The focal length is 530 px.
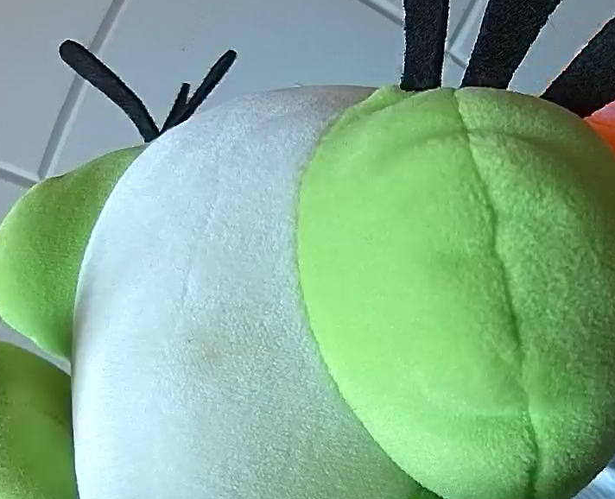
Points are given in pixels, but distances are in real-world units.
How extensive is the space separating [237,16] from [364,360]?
0.679 m

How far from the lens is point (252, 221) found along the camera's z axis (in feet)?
0.289

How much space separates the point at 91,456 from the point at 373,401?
52 mm

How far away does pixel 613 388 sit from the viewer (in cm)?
6.2

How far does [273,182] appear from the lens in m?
0.090

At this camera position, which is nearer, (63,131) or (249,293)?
(249,293)

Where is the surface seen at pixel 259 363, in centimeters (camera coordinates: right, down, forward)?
(-0.7, 1.7, 7.9)

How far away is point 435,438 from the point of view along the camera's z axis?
0.217 feet

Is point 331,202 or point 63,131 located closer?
point 331,202

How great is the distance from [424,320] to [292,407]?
0.024 m

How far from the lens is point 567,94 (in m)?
0.088

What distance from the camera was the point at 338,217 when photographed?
7.9cm

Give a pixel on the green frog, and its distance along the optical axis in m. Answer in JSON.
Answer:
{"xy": [271, 337], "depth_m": 0.080}

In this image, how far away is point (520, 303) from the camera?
6.3 cm

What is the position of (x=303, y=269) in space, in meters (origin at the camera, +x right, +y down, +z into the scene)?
(-0.001, 0.003, 0.081)

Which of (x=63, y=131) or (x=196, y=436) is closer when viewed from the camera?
(x=196, y=436)

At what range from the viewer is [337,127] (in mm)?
91

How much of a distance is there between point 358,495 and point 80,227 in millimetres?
78
